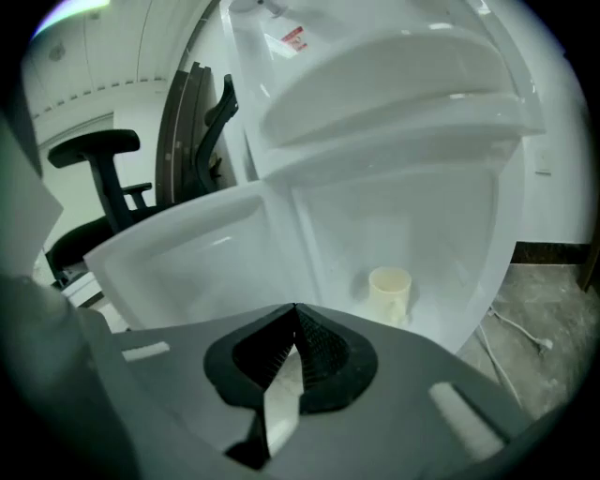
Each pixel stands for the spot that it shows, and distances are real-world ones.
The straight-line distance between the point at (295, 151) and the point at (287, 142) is 1.2 cm.
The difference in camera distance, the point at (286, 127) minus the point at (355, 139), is 2.0 cm.
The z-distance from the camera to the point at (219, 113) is 33.9 cm.
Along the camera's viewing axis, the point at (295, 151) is 11.3 cm out.
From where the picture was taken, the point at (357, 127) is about 7.8 cm away.
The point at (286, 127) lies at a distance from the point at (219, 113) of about 45.8 cm.
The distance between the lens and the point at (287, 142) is 11.3 cm.
